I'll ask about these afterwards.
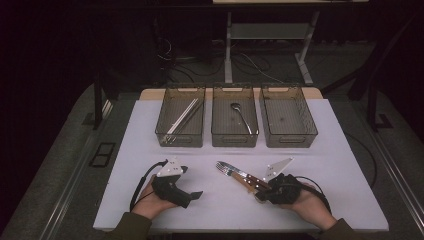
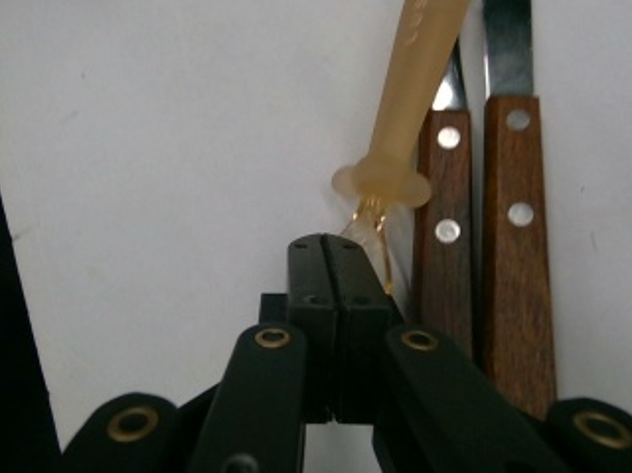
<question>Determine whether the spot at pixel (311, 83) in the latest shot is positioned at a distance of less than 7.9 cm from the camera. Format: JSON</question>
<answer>{"answer": false}</answer>
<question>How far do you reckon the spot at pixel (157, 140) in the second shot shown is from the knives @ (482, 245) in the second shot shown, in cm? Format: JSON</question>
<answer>{"answer_cm": 10.2}</answer>
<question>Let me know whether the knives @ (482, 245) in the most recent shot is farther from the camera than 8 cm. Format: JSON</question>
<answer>{"answer": true}</answer>
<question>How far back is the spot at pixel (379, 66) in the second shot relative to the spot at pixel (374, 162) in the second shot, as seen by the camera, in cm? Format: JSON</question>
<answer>{"answer_cm": 3.9}</answer>
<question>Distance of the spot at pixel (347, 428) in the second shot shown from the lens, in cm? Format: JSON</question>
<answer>{"answer_cm": 10.3}</answer>
